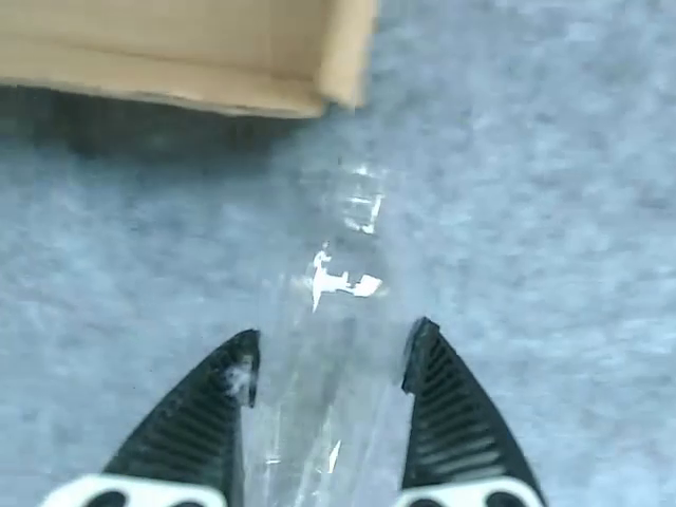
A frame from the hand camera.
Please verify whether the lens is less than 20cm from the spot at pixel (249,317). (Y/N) Y
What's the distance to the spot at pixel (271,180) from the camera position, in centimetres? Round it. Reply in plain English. The depth is 12cm.
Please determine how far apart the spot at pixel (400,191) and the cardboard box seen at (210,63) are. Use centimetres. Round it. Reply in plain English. Around 5cm.
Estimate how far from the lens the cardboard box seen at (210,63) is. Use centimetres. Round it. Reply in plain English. Maybe 11cm.
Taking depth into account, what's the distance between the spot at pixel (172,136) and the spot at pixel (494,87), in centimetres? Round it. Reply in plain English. The distance is about 8cm.
